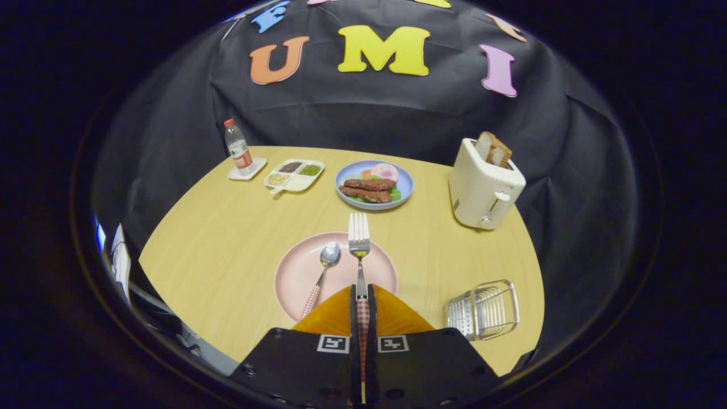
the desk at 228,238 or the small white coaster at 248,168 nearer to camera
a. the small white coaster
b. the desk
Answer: b. the desk
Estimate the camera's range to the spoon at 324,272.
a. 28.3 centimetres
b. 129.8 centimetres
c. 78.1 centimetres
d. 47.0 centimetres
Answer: a. 28.3 centimetres
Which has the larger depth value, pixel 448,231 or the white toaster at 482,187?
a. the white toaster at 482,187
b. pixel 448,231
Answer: b. pixel 448,231
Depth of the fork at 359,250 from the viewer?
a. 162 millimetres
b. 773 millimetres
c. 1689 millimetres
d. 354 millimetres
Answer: a. 162 millimetres
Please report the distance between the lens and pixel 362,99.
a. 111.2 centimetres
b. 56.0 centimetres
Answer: b. 56.0 centimetres
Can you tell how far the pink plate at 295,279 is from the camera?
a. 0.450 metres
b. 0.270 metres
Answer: b. 0.270 metres
